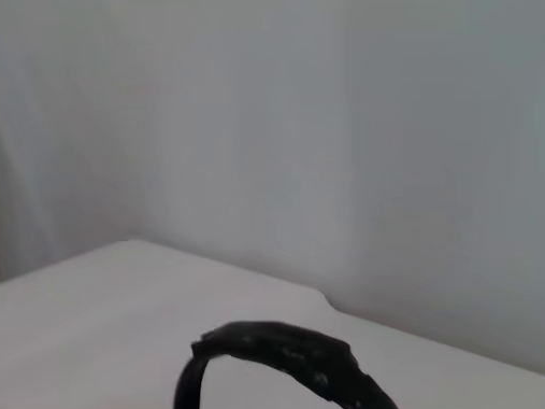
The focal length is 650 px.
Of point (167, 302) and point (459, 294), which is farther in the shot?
point (167, 302)

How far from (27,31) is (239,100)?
47.0 centimetres

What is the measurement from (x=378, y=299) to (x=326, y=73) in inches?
7.99

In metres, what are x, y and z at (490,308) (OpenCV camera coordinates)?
(0.166, 0.079, 0.496)

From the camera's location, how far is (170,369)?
20.21 inches

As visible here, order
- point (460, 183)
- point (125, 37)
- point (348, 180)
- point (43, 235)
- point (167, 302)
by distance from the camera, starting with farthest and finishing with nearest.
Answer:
1. point (43, 235)
2. point (125, 37)
3. point (167, 302)
4. point (348, 180)
5. point (460, 183)

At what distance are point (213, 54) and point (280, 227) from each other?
0.184 metres

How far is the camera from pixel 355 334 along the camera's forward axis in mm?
525

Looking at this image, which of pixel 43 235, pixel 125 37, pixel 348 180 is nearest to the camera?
pixel 348 180

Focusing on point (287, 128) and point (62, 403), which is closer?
point (62, 403)

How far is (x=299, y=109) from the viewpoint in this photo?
58.5 centimetres

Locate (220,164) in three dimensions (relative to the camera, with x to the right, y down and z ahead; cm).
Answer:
(-5.5, -4.3, 69.8)

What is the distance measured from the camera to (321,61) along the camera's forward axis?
549 millimetres

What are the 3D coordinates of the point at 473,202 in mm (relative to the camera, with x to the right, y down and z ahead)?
(148, -1, 480)

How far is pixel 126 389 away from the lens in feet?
1.629

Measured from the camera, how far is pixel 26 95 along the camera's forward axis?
102.9cm

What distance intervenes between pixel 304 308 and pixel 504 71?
10.48 inches

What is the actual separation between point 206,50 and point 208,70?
0.067 feet

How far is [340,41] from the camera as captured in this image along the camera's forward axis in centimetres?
52.8

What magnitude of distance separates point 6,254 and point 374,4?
3.600 feet

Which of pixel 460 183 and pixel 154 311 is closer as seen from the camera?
pixel 460 183

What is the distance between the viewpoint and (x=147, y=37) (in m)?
0.727

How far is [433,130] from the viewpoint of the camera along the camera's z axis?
48.7cm
